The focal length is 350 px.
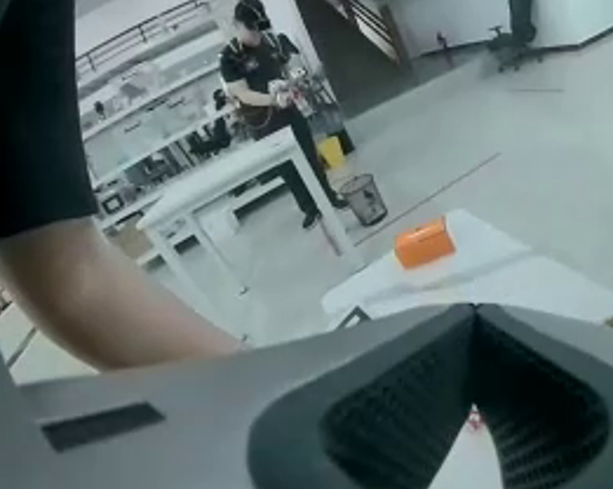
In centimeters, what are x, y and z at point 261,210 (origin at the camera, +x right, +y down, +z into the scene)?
(-42.2, -31.1, 359.4)

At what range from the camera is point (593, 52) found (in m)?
2.610

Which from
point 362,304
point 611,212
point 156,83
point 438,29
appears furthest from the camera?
point 438,29

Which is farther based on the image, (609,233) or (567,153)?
(567,153)

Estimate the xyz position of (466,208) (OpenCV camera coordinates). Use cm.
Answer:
(84.6, -17.1, 180.4)

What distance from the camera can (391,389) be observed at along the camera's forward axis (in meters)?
0.089

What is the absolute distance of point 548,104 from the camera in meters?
2.199

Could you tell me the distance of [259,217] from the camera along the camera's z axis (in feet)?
11.332

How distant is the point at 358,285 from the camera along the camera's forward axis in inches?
40.33

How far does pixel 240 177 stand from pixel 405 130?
7.942 ft

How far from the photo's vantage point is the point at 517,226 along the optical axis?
1442mm

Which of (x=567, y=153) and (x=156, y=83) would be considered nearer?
(x=567, y=153)

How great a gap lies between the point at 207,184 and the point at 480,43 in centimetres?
477.4

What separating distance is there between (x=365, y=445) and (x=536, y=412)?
4.4cm

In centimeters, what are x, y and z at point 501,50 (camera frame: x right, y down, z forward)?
(241.7, -253.5, 366.8)

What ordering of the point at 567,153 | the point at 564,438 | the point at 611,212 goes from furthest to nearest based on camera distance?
the point at 567,153, the point at 611,212, the point at 564,438

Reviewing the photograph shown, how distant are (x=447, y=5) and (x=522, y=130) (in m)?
3.669

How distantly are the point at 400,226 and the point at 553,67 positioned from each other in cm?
286.7

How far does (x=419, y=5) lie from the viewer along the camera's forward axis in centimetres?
483.6

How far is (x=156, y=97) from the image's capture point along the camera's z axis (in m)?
3.242

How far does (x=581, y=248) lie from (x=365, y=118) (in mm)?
3194

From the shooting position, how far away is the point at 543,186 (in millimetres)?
1514

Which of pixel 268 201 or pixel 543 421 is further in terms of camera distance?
pixel 268 201
